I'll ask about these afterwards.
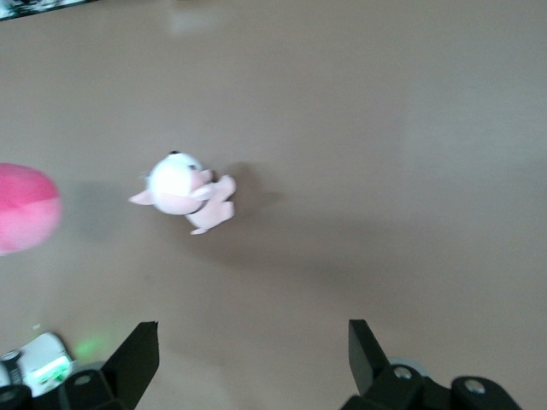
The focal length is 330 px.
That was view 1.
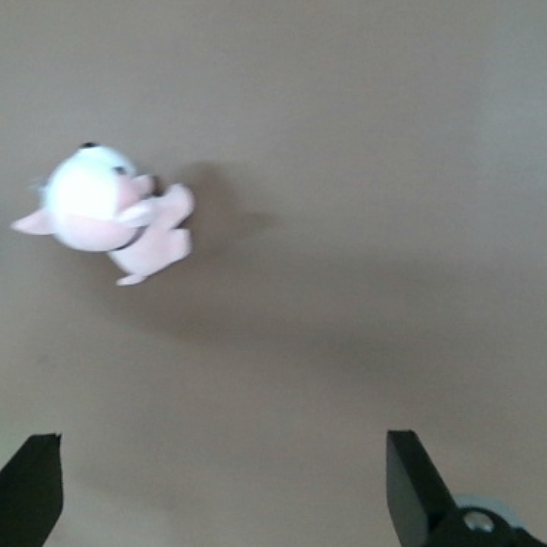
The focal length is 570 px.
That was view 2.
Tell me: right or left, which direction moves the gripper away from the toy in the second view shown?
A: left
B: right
B
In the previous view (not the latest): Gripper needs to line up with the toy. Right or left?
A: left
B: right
A
